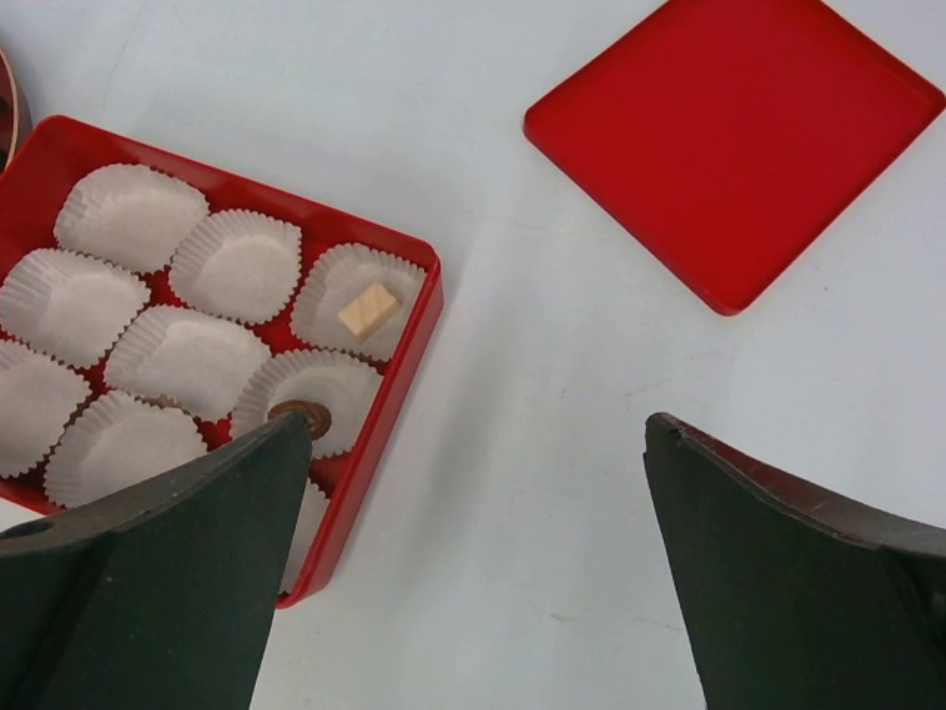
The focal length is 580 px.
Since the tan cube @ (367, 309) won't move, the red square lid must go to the left in the image to meet it.
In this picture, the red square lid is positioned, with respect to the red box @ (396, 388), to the right.
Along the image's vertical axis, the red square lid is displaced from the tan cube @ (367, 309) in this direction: up.
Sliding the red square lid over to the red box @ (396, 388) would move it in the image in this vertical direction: down.
